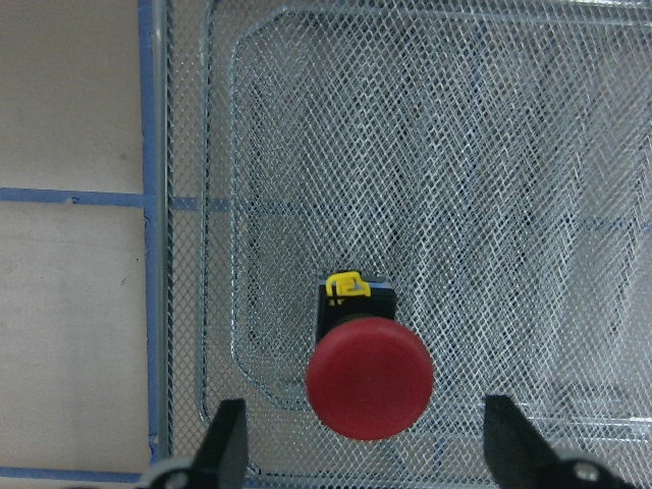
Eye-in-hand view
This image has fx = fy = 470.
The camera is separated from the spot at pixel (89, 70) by 33.9 centimeters.
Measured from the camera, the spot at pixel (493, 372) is 32.9 centimeters away.
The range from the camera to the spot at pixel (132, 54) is 33.8 centimeters.
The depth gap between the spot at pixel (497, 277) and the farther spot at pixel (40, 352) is 6.3 centimeters.
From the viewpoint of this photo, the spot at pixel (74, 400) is 39.2 centimeters away.
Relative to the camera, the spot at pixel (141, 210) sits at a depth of 36.0 centimeters.
